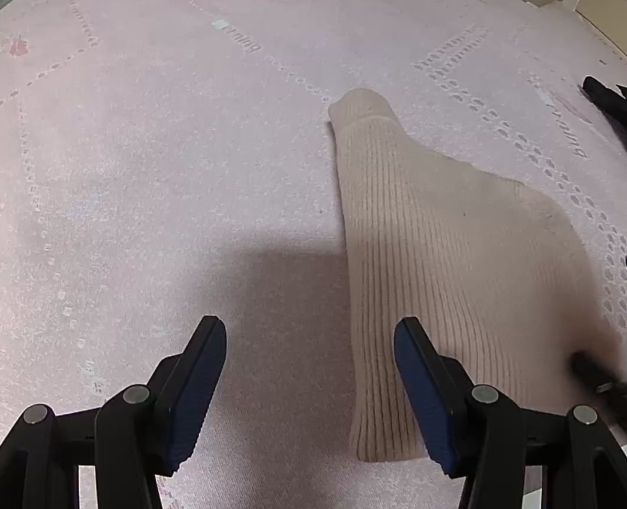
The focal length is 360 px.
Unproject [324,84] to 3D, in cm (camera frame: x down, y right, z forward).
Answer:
(-19.9, 1.3, 39.1)

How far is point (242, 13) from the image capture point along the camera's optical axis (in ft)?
1.592

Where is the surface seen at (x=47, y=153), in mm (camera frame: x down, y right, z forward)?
(-102, -279, 293)

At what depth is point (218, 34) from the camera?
0.440 meters

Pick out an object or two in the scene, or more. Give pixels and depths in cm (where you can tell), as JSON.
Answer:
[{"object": "pink bed", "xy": [139, 176], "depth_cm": 28.5}, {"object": "beige ribbed knit garment", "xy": [433, 247]}]

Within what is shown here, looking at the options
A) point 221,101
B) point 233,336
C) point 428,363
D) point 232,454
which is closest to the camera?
point 428,363

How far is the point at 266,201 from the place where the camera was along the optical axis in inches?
11.25

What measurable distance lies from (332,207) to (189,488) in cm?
23.4

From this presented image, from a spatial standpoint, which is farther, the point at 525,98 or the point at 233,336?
the point at 525,98

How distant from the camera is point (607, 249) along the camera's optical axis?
33.5cm

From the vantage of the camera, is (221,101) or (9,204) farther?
(221,101)

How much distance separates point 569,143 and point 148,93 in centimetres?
59.0

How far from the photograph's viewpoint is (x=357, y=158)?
306mm

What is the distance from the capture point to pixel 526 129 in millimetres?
427

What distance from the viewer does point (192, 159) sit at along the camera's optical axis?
11.80 inches

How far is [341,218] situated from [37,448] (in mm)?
260

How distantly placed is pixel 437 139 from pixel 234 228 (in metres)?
0.250

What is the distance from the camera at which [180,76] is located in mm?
370
